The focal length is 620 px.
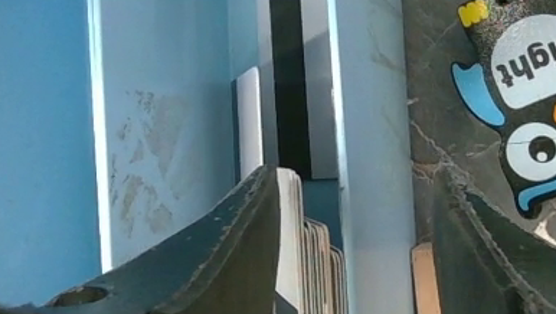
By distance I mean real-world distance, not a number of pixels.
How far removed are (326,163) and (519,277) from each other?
146 millimetres

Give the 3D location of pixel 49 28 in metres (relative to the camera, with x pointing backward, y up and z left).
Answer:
(-0.255, 0.051, 0.089)

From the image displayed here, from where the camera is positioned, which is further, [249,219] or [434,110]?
[434,110]

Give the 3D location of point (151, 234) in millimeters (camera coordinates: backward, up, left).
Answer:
(-198, -23, 37)

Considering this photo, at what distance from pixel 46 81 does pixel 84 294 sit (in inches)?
7.47

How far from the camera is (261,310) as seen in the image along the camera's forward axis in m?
0.12

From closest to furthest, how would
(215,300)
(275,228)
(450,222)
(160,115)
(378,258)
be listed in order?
(215,300) → (450,222) → (275,228) → (378,258) → (160,115)

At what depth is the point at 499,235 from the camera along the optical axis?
0.315ft

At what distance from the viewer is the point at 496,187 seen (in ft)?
0.66

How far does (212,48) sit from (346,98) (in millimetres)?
85

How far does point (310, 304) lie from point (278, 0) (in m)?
0.11

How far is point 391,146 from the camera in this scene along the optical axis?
7.60 inches

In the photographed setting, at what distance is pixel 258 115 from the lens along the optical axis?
0.23 m

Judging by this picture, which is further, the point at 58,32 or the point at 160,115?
the point at 58,32

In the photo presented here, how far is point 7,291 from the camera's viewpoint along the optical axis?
239 mm

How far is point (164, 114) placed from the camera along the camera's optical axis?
20.5 cm

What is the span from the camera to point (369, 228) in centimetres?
17.0

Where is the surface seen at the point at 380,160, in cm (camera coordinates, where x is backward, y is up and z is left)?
(-18.2, -0.1, -3.1)

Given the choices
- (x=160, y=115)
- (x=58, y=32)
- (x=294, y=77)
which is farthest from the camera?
(x=58, y=32)

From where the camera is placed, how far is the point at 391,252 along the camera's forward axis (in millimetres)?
188

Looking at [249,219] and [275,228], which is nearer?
[249,219]

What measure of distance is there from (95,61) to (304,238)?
7.7 cm

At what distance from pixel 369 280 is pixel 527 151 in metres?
0.06
